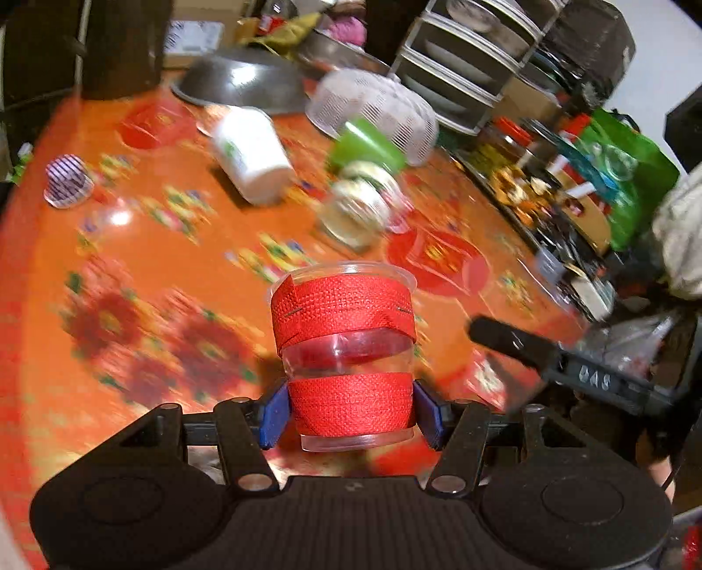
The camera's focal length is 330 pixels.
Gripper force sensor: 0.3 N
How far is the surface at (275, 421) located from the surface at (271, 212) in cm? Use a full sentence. A string stretched from the surface at (275, 421) to the surface at (271, 212) would measure 24.7 cm.
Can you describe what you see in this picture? Your black gripper with blue pads holds a clear cup wrapped in two red bands over an orange flowered table, with cups, bowls, a basket and assorted clutter further back.
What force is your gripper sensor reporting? Your gripper force sensor is reporting 0.3 N.
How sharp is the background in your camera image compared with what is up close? The background looks soft and somewhat blurry, while the things up close are sharper.
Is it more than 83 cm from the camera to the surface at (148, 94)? no
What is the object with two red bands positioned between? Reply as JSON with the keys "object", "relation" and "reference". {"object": "clear plastic cup with two red bands", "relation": "between", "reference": "the two jaws of your gripper"}
